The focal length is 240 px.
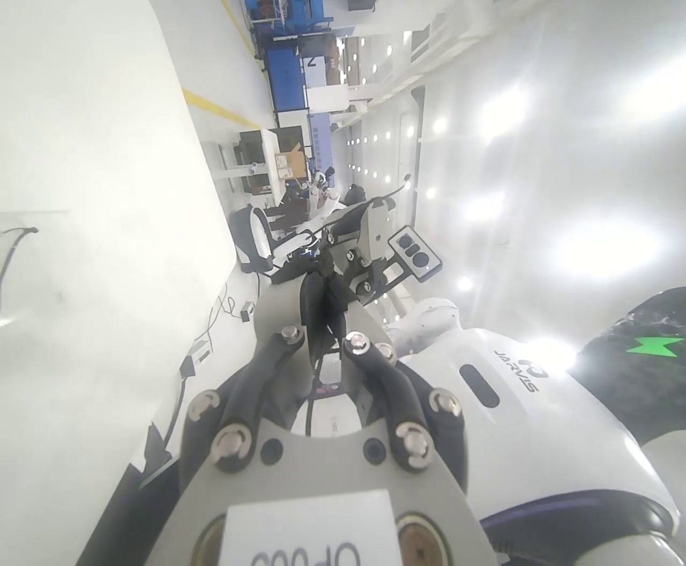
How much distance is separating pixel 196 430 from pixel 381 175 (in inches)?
291.24

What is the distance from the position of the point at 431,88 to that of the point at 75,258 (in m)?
6.63

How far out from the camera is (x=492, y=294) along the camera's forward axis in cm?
438.0

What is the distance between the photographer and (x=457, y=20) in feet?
13.17

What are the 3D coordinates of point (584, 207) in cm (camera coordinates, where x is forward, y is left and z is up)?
(309.0, -329.2, 95.6)

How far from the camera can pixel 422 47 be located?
4.73m

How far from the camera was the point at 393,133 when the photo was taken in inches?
245.01

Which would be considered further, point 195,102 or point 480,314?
point 480,314

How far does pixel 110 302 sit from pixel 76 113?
240 millimetres

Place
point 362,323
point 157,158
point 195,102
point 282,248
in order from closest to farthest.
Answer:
point 362,323 → point 157,158 → point 195,102 → point 282,248

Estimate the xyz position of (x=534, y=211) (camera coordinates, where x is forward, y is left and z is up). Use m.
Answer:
(3.605, -3.080, 1.042)

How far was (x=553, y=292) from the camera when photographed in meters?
3.53

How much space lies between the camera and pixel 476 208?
442.3 cm

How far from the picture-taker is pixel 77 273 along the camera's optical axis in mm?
270

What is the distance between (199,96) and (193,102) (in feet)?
0.62

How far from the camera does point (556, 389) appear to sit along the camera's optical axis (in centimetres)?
31.7

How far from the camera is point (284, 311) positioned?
4.33 inches

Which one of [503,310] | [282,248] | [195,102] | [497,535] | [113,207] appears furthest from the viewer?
[503,310]

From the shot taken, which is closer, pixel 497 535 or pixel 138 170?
pixel 497 535

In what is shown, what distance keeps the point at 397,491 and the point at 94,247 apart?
400 millimetres

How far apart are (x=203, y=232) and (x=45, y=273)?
1.180 ft

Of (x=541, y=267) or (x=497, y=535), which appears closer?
(x=497, y=535)

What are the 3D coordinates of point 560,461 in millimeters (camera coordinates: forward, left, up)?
(268, -259, -203)
